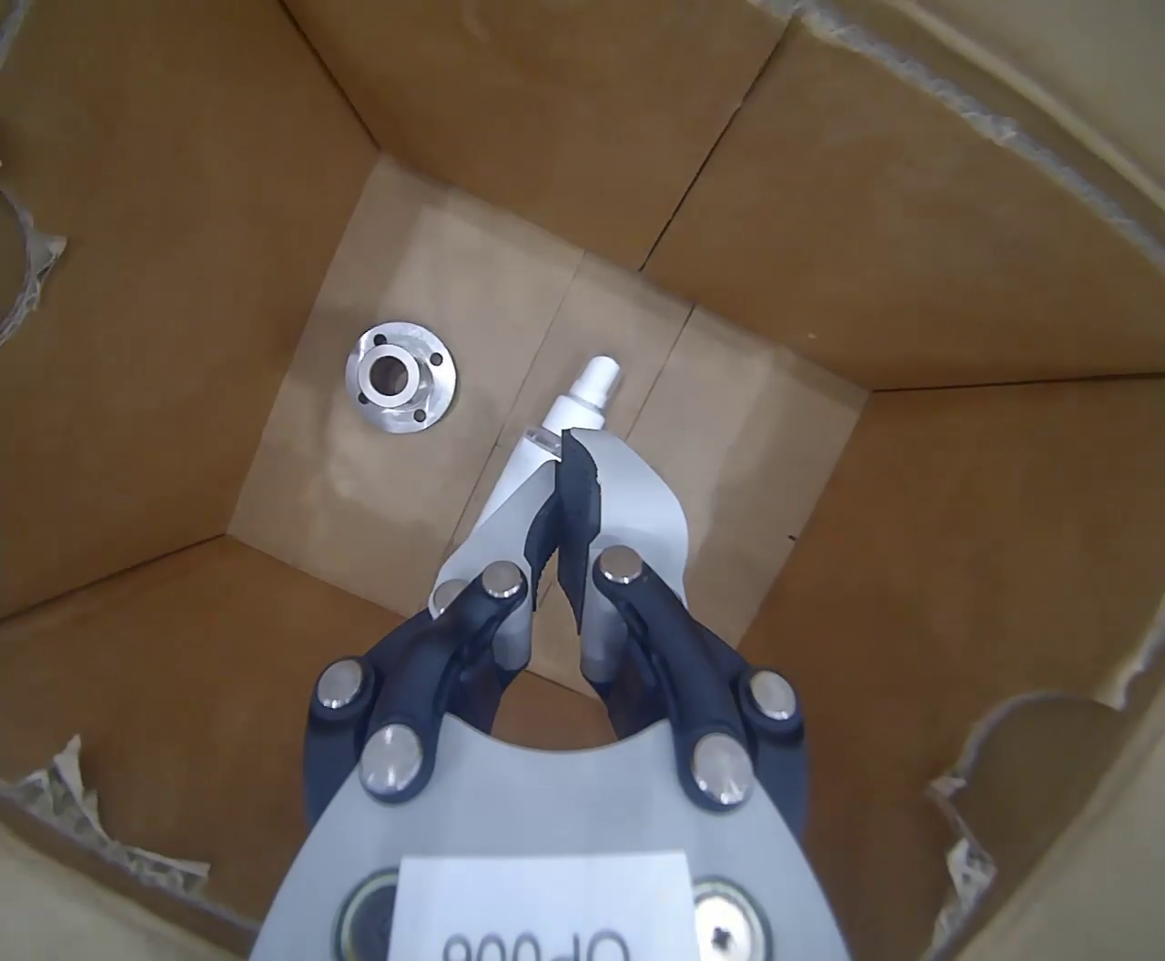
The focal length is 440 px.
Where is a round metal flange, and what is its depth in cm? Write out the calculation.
Location: (398, 371)
Opposite edges: (400, 321), (400, 432)
Size in pixels = 432 - 321 = 111 px
True size: about 5.6 cm
Depth = focal length * true size / size in pixels = 440 * 5.6 / 111 = 22.2 cm
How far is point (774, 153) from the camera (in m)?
0.108
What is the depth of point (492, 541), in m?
0.098
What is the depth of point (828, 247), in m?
0.134
